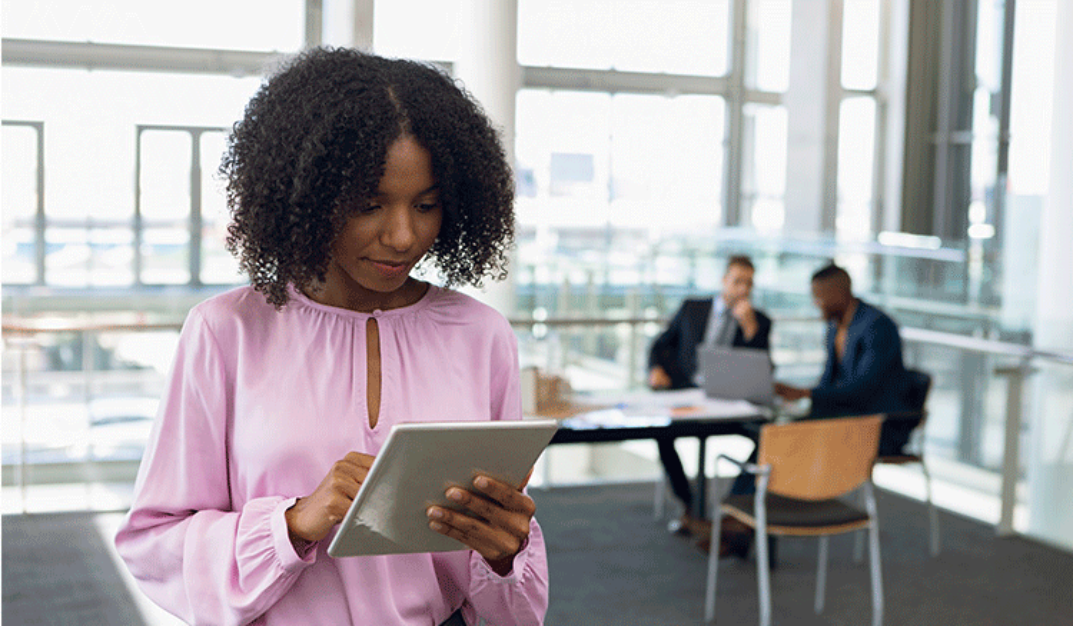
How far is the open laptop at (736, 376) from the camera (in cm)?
504.7
